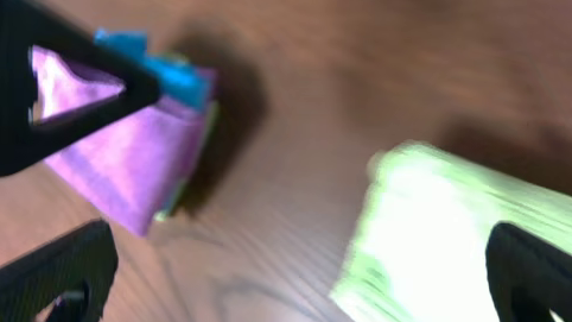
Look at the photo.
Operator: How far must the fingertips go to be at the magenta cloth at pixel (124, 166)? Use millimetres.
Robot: 262
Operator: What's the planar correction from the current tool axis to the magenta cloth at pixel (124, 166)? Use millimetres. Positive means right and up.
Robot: -142, -102
